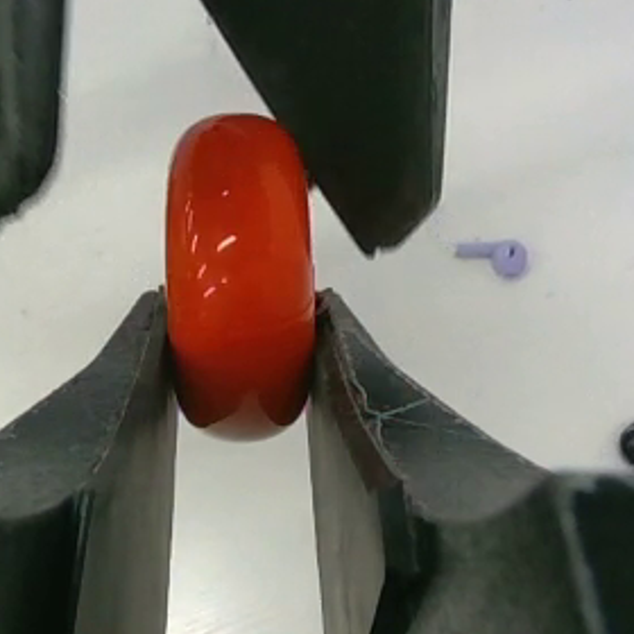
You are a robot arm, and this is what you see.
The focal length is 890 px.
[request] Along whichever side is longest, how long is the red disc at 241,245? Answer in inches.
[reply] About 1.8 inches
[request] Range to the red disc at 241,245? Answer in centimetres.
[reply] About 11.4 centimetres
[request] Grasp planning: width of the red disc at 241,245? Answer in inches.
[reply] About 0.7 inches
